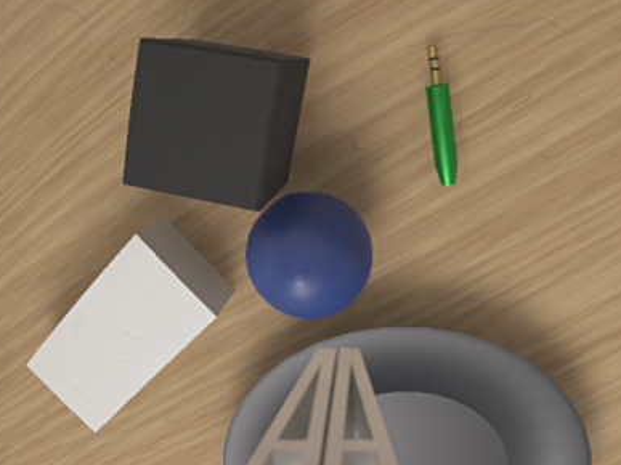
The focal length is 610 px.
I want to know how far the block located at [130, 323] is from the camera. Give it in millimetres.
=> 219 mm
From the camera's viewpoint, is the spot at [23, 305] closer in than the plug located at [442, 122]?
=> no
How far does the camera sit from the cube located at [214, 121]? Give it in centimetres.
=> 17.2 cm
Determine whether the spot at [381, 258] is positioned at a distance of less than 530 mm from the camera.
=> yes
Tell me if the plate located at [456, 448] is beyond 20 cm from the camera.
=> yes
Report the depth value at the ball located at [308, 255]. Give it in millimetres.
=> 183 mm
